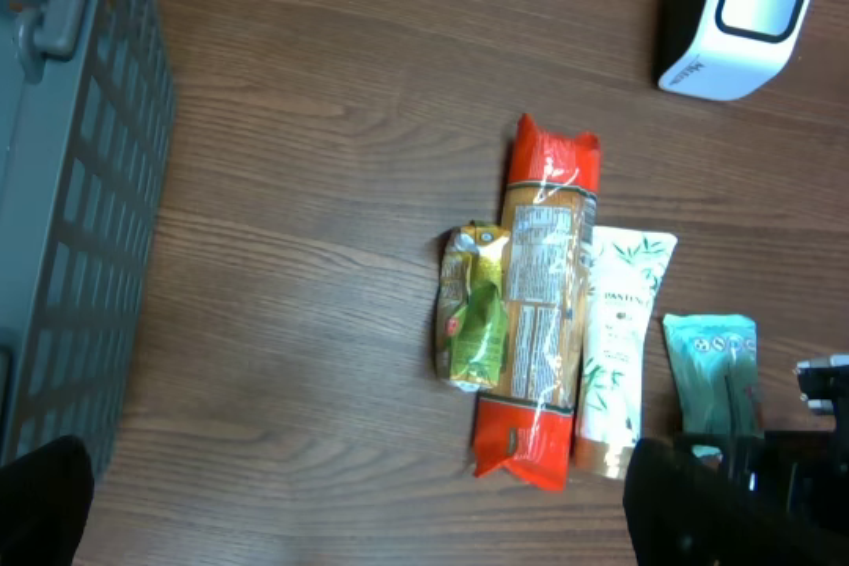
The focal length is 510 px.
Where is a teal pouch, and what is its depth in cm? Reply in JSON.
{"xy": [711, 338], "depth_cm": 44.2}
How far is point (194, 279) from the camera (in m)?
0.426
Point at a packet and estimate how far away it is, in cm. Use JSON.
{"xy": [469, 301], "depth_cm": 39.7}
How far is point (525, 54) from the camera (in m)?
0.476
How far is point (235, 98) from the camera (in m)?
0.444
